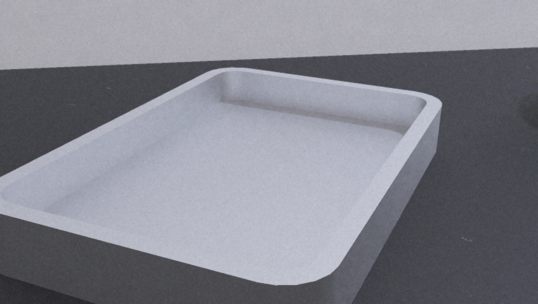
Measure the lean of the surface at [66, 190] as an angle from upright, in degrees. 1
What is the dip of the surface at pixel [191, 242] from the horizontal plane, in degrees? 0
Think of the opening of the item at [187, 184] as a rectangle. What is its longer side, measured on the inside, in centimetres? 17.6
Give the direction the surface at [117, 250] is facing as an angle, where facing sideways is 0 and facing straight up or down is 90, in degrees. 0
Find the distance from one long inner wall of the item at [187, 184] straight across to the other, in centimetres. 11.3
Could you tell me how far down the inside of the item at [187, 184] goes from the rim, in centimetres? 1.7
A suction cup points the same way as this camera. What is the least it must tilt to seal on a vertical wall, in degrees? 23
